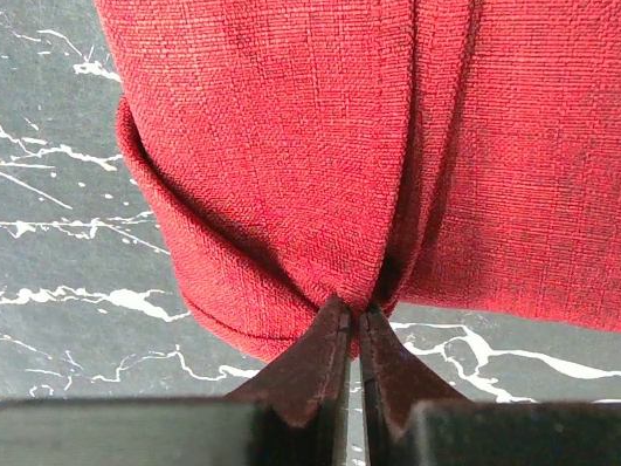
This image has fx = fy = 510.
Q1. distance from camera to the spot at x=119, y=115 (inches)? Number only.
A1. 5.8

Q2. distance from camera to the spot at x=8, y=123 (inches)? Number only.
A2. 7.3

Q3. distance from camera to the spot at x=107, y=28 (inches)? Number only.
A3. 5.0

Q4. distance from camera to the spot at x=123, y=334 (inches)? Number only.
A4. 9.4

